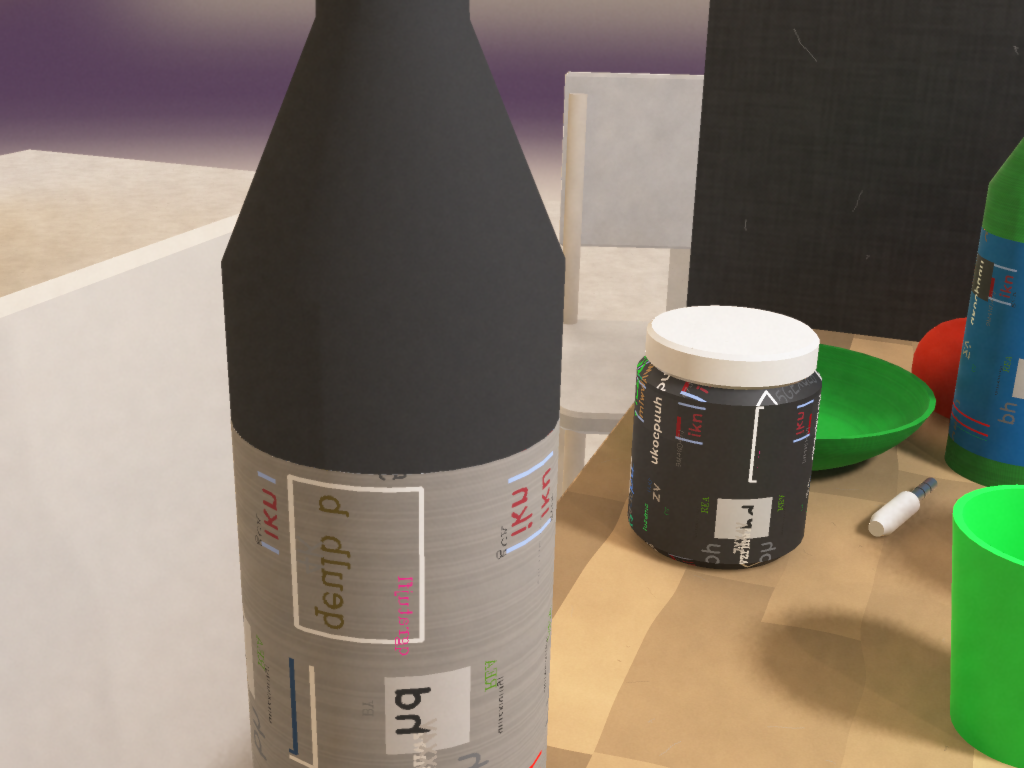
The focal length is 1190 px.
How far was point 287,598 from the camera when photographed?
260 mm

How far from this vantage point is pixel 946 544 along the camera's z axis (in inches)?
21.32

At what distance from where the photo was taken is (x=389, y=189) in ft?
0.759

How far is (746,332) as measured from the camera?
1.667 ft

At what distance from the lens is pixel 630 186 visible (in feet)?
6.037

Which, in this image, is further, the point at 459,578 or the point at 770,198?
the point at 770,198

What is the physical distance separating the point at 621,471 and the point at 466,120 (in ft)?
1.275

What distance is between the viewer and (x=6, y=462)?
1.569ft

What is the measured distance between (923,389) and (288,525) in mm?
464

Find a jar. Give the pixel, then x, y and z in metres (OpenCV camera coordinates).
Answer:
[724, 435], at (0.087, 0.021, 0.487)

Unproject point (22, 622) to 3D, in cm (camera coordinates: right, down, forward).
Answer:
(-20.6, 10.0, 50.0)

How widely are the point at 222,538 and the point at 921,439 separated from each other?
1.266 ft

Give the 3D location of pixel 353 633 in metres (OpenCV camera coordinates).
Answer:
(-0.034, 0.054, 0.256)

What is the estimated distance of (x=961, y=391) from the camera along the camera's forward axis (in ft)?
1.996

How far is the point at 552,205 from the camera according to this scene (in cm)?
498.7

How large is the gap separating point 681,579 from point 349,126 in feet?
1.055

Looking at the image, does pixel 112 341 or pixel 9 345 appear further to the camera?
pixel 112 341
